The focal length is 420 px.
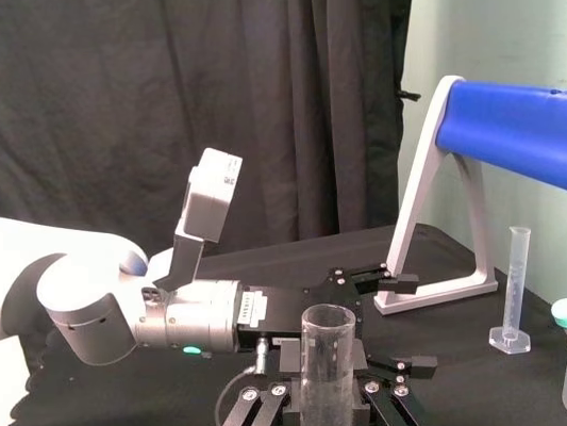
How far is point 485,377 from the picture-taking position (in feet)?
1.328

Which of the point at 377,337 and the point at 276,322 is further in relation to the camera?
the point at 377,337

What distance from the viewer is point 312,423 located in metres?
0.142

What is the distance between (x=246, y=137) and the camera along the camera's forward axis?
1103mm

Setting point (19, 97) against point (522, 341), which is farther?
point (19, 97)

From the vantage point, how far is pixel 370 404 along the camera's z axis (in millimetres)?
144

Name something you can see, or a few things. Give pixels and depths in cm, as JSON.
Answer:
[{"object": "heavy black pleated curtain", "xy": [166, 83], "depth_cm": 105.6}]

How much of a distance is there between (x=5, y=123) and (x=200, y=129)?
488mm

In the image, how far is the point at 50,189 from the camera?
44.68 inches

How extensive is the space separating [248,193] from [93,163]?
0.415 meters

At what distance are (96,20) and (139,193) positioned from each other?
436 millimetres

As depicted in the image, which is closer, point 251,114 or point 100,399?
point 100,399

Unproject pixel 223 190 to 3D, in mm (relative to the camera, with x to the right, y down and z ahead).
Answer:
(-33, -13, 235)

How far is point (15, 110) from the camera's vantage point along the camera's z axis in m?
1.065

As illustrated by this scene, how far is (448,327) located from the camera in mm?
480

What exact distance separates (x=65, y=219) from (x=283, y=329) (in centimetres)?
103.8

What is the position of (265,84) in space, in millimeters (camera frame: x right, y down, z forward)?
(-44, -318, 1034)

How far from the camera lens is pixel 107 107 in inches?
42.06
